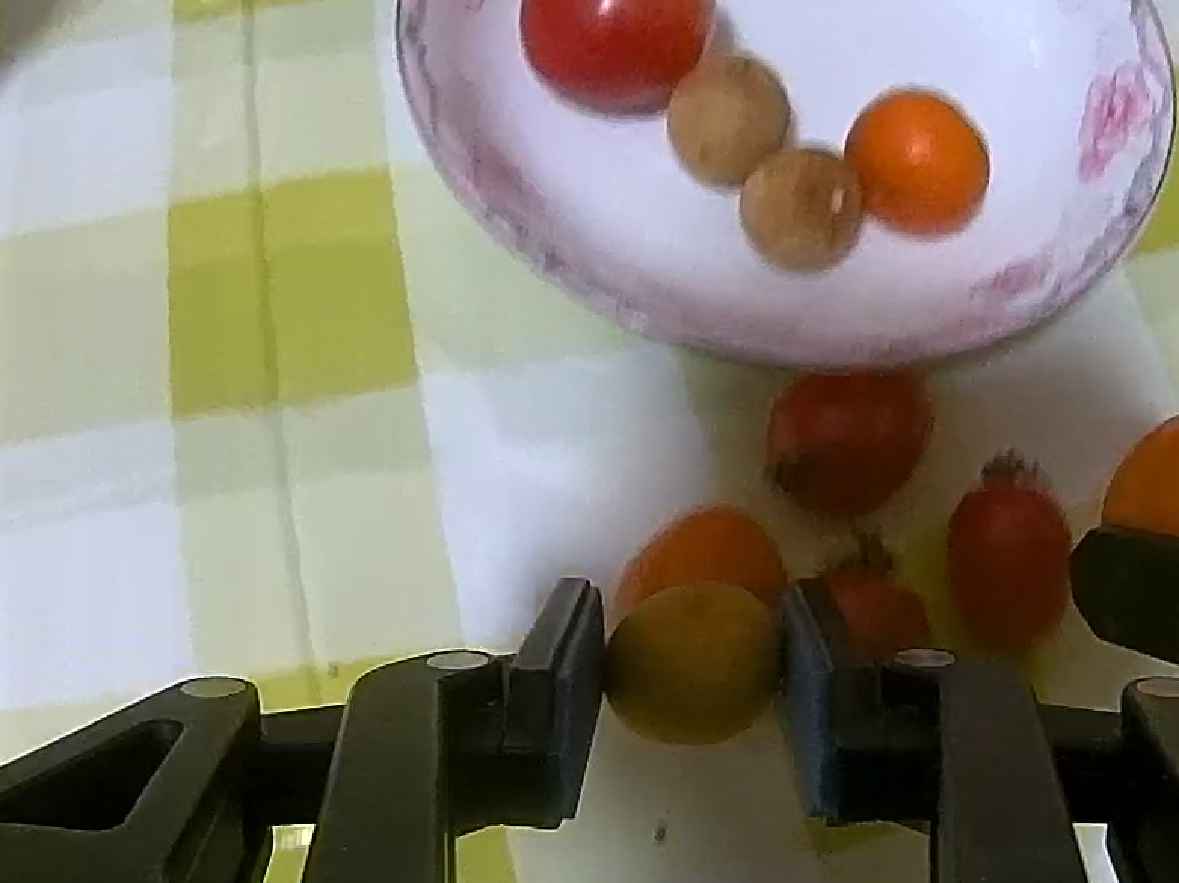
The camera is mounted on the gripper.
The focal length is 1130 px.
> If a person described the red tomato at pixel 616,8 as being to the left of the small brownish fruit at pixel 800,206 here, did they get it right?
Yes
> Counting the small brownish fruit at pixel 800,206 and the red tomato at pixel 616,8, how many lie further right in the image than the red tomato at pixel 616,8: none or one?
One
